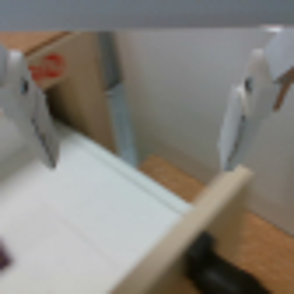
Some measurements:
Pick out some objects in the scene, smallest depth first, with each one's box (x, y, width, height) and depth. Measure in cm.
1. black drawer handle: [189, 234, 81, 60], 23.5 cm
2. open white drawer: [0, 126, 252, 168], 31.6 cm

